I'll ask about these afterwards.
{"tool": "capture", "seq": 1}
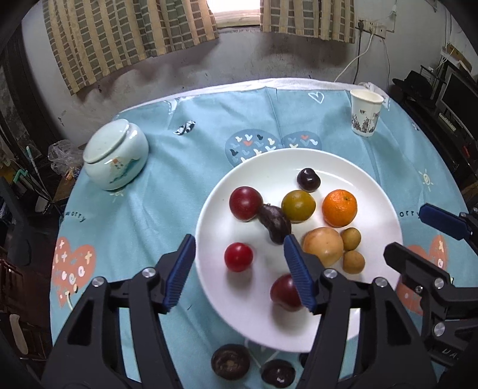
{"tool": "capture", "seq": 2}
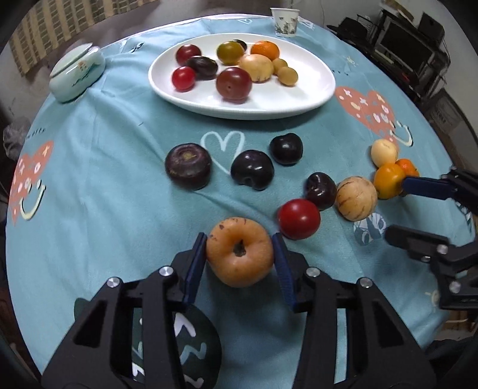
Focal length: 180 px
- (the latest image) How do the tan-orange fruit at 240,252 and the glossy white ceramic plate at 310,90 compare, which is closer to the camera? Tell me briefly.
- The tan-orange fruit.
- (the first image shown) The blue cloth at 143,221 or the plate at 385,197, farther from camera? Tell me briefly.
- The blue cloth is further away.
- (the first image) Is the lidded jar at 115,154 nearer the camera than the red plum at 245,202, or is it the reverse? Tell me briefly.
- The red plum sits closer.
